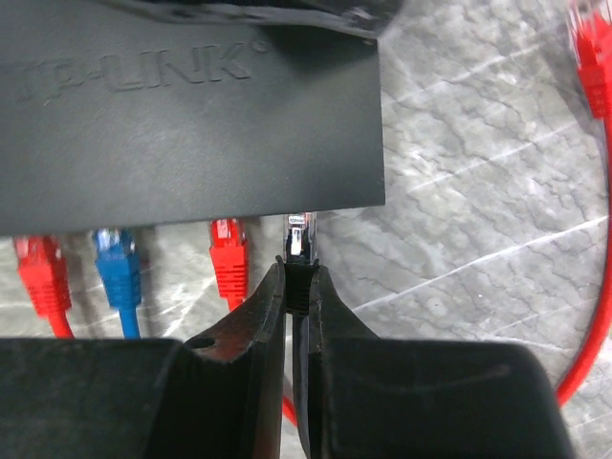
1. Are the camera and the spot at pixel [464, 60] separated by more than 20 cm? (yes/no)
no
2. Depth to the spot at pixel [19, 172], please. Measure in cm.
Estimated at 11.5 cm.
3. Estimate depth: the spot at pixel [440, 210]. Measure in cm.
Approximately 15.3 cm.
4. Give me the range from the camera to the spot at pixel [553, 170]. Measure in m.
Its depth is about 0.149 m.
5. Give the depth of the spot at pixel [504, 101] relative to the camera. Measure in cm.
Roughly 14.3 cm from the viewpoint.
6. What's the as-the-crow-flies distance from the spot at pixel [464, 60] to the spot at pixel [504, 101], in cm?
roughly 2.2 cm
